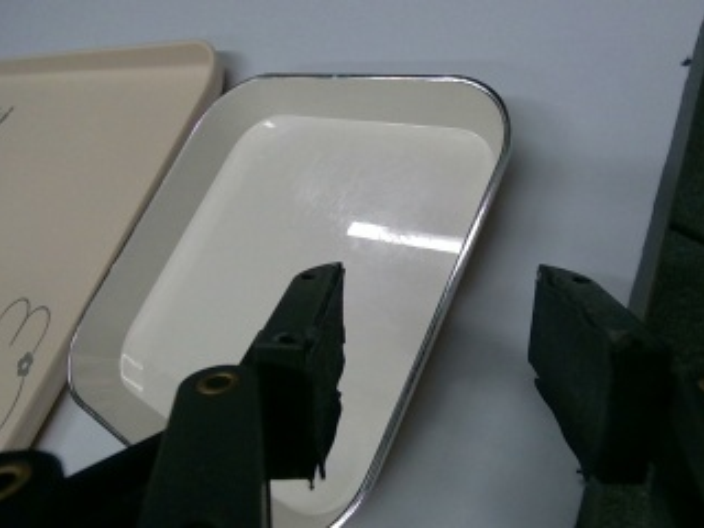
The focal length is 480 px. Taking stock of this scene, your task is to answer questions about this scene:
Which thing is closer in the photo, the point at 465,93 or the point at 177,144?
the point at 465,93

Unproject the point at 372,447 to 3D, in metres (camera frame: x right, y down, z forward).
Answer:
(0.006, 0.054, 0.139)

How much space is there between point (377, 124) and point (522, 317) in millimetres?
98

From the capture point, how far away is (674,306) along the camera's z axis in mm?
662

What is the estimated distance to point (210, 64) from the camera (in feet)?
0.817

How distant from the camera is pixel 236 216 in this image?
0.211 m

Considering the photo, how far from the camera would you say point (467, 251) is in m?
0.133

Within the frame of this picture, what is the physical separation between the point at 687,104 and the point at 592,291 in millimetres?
92

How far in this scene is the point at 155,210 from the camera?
0.716 feet

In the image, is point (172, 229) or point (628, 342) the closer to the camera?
point (628, 342)

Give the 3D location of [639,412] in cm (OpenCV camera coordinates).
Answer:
(4.2, 2.2, 6.7)

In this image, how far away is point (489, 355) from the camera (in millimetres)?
133

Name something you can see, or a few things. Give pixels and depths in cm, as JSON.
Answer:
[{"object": "white enamel dish", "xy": [256, 221], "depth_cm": 20.3}, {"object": "table", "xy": [586, 133], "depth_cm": 14.3}, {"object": "beige rabbit tray", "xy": [25, 199], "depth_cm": 31.4}]

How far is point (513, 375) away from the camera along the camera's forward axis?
0.127m

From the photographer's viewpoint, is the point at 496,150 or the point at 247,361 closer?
the point at 247,361

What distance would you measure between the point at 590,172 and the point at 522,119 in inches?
1.24

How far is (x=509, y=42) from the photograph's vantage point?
6.75 inches

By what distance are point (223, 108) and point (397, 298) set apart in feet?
0.430
